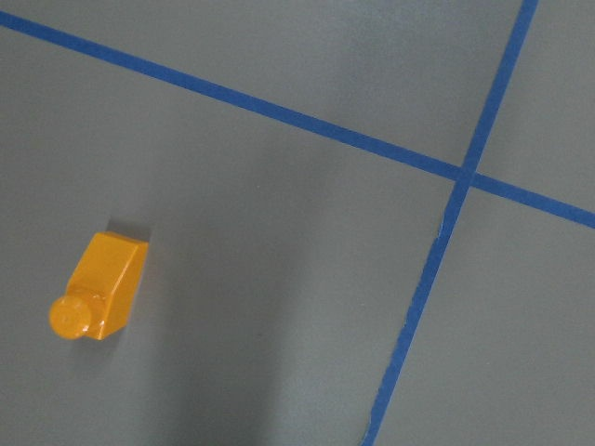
(1) Give me the depth of the orange trapezoid at (98, 288). Give it in inches. A rough figure will do. Digits only.
Solution: 11
(2) Need depth of the point at (50, 304) from the camera. Give it in inches. A rough figure will do. Digits only.
Solution: 12
(3) the point at (574, 110) further than 5in from cam
Return a boolean.
Solution: True
(4) Checking: how far is the orange trapezoid at (98, 288) from the point at (574, 110), in inches? A rough figure will do. Digits only.
Solution: 13
(5) In three-dimensional space, how far apart are the point at (118, 164) and the point at (276, 343), in inches? A rough figure will do. Digits only.
Solution: 7
(6) distance from camera to the point at (459, 47), in inches? A rough figure will do. Digits only.
Solution: 12
(7) What's the distance from my viewpoint to the point at (118, 164), in inches? A rough figure will do. Digits only.
Solution: 12
